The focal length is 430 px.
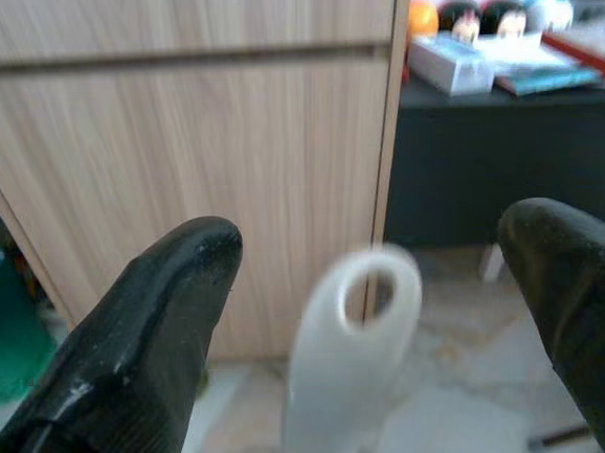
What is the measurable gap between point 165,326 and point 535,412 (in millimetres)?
1027

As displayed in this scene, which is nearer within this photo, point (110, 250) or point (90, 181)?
point (90, 181)

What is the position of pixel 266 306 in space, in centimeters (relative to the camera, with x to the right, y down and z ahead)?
(-6.7, 14.9, 79.8)

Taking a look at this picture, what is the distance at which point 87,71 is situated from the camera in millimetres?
509

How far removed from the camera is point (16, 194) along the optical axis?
61.3 cm

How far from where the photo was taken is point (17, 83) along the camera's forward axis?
512mm

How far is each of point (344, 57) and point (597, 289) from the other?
19.56 inches

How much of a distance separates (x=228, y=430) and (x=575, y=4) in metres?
1.25

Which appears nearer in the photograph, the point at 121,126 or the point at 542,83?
the point at 121,126

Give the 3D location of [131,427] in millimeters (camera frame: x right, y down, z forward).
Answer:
(-24, 29, 60)

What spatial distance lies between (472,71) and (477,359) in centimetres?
63.0

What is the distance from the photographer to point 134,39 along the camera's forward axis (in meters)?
0.49

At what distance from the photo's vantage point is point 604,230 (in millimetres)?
78

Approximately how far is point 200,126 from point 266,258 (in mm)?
256

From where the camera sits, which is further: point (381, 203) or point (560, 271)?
point (381, 203)

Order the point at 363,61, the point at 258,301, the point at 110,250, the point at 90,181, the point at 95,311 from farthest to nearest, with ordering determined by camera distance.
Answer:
the point at 258,301 → the point at 110,250 → the point at 90,181 → the point at 363,61 → the point at 95,311

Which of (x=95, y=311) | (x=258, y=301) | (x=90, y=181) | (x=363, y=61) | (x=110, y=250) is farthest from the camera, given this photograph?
(x=258, y=301)

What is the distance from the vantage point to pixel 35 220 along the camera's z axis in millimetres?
645

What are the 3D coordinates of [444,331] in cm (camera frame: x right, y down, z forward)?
(34.9, 25.7, 104.6)

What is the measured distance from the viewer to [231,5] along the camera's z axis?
1.549 feet

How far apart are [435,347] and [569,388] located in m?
1.00

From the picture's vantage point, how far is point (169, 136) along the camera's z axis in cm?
56.9

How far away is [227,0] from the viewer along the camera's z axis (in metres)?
0.47
